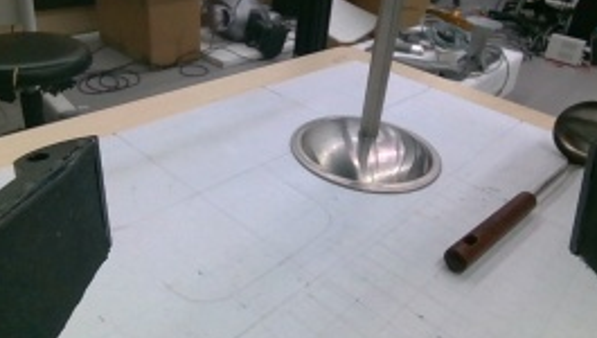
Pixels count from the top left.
Relative to the camera, pixel [580, 276] sits at a depth of 36.8 centimeters.
From where the picture was taken, pixel [176, 102] is about 54.3 centimeters away.
The depth of pixel [190, 66] is 215.6 centimeters.
The camera sees pixel [125, 12] at a depth of 207.2 centimeters.
The camera's distance to pixel [25, 273] comes out to 6.1 centimeters.
Looking through the camera, pixel [244, 312] is about 30.5 centimeters away.
The z-distance from the camera to pixel [95, 253] is 8.0 centimeters.
